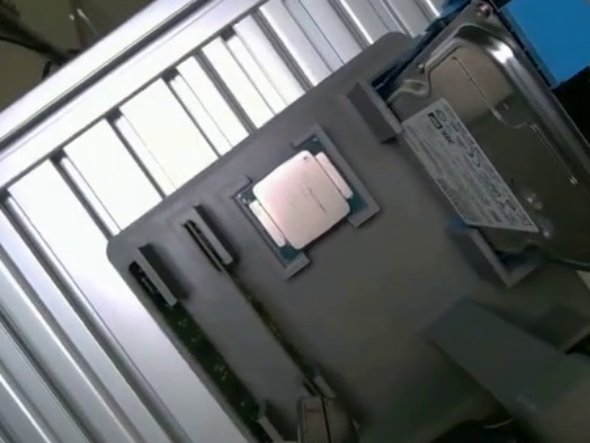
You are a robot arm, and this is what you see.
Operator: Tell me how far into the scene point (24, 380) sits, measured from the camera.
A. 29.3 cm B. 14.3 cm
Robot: A
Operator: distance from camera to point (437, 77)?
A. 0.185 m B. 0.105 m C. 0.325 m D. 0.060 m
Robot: A
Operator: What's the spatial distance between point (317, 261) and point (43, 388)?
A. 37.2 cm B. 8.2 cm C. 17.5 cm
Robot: C
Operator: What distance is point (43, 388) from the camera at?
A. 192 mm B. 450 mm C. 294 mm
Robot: C
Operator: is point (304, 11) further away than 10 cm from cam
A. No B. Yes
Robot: B
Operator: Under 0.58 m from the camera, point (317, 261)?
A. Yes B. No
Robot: A
